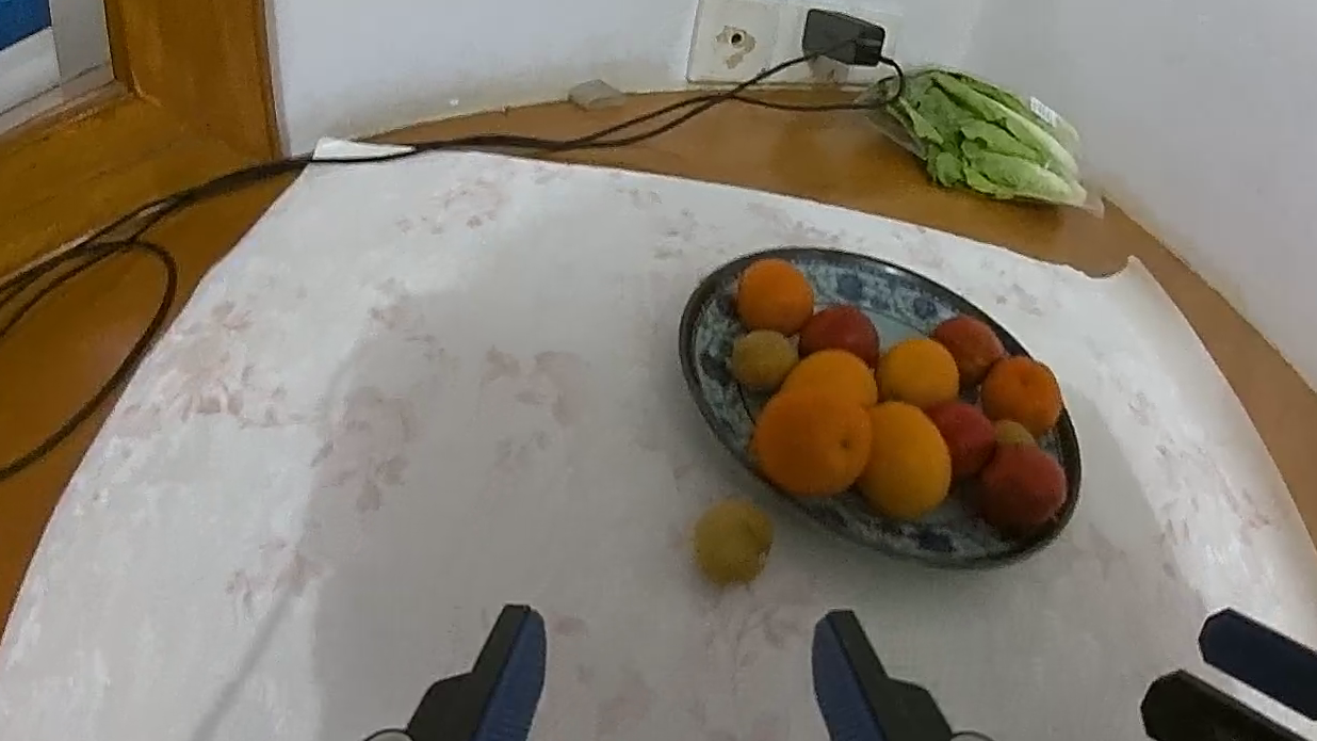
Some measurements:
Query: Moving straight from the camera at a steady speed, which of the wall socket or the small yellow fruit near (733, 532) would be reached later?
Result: the wall socket
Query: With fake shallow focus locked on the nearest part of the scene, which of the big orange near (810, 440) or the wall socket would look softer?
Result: the wall socket
